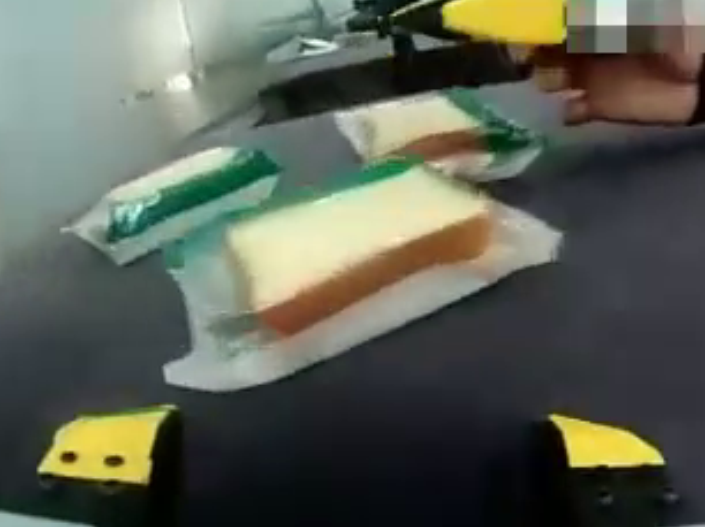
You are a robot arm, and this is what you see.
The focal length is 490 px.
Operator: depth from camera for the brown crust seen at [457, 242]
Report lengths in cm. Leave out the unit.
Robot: 18.2
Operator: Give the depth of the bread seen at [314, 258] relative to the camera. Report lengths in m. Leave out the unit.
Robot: 0.177
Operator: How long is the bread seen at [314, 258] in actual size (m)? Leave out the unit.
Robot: 0.098
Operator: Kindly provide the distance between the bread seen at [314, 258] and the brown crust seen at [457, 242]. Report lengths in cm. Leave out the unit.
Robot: 5.4
